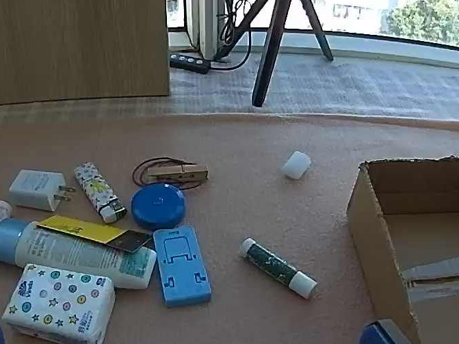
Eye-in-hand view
If the small white cap @ (294, 164) drifted to the left in the image, would it gain clearance from the round blue tape measure?
Answer:
no
Which is nearer the right edge of the frame, the clothespin or the tissue pack?
Answer:
the clothespin
Which half of the frame is the worse place to drop a tool that must not touch the blue-capped tube, right or left?
Answer:
left
Poking the white charger so it drifts toward the round blue tape measure: right or left side, as the camera sees it?
Answer:
left
If the tissue pack and the clothespin swapped places, which one would move leftward in the picture, the tissue pack or the clothespin?
Answer:
the clothespin
Should a rope on the lighter be pulled leftwards to centre it in the frame?
Answer:
no
